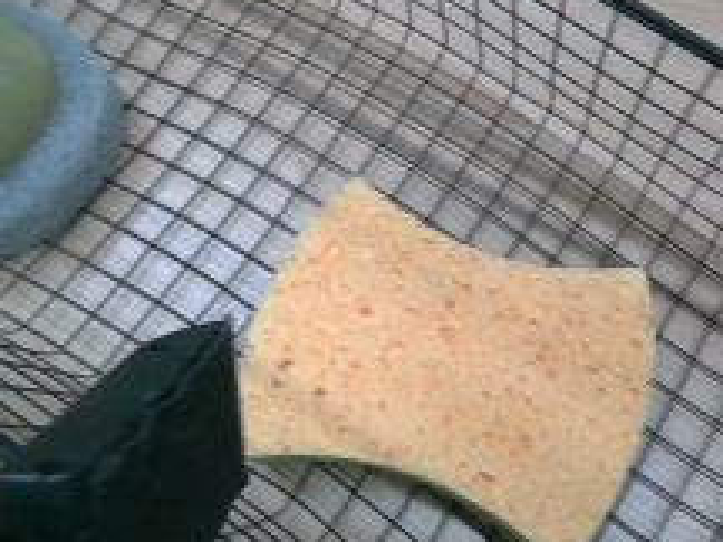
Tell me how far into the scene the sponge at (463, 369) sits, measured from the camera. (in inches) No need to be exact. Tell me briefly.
The z-distance from the camera to the sponge at (463, 369) is 7 in.
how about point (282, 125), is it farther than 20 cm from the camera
Yes.
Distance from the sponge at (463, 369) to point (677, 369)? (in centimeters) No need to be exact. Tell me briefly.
The distance of point (677, 369) from the sponge at (463, 369) is about 7 cm.
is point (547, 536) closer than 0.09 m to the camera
No.
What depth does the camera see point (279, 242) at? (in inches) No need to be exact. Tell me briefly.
From the viewpoint of this photo, point (279, 242) is 9 in away.
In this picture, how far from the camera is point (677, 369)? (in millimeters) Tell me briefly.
Relative to the camera, point (677, 369) sits at a depth of 200 mm.
